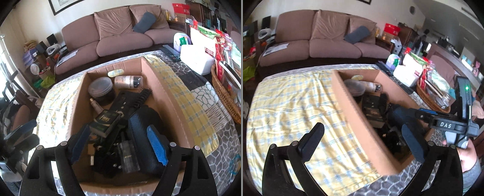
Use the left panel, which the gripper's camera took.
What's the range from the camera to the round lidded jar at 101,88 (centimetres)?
28.9 cm

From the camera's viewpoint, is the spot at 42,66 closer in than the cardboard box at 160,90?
No

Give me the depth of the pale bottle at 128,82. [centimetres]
30.3 cm

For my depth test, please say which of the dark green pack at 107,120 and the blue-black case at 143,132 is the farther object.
The dark green pack

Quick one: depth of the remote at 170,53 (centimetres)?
41.1 cm

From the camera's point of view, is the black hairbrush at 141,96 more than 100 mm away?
Yes

